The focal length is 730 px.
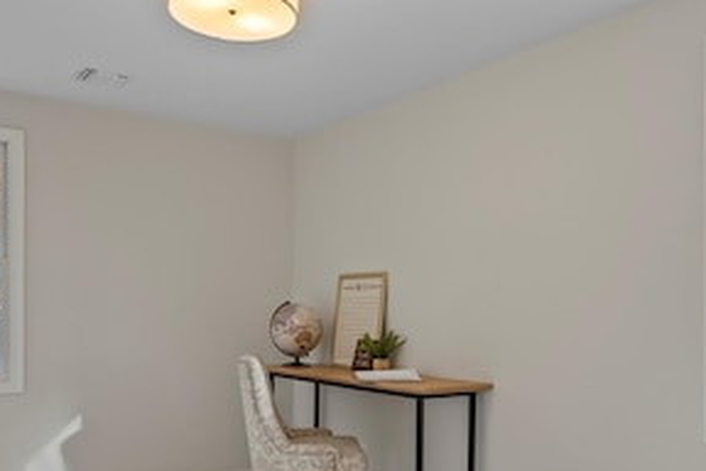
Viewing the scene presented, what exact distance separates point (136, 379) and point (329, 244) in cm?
139

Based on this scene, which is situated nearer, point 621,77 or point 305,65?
point 621,77

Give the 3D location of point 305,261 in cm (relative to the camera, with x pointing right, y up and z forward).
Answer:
(-30, -18, 474)

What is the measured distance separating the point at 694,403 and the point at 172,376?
298cm

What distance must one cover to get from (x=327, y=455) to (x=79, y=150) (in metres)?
2.21

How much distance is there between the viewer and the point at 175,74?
370 centimetres

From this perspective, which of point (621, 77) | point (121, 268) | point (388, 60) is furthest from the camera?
point (121, 268)

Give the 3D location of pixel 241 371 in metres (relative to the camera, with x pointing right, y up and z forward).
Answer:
(-0.51, -0.64, 3.34)

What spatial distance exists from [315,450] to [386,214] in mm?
1411

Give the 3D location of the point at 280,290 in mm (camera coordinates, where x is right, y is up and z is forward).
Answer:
(-470, -378, 4821)

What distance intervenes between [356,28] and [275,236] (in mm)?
2025

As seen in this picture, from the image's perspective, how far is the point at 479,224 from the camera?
11.3 feet

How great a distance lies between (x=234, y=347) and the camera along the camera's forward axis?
4584 millimetres

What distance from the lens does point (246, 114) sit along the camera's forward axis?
172 inches

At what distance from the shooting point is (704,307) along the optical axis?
244 cm

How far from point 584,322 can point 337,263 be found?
1.89m

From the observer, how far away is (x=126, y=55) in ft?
11.3

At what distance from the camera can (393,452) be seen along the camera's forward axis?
383 cm

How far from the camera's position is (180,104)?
4.19 meters

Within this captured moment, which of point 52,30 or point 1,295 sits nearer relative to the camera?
point 52,30

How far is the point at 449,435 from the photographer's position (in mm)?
3498

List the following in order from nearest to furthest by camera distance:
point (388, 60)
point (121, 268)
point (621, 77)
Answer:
point (621, 77) < point (388, 60) < point (121, 268)
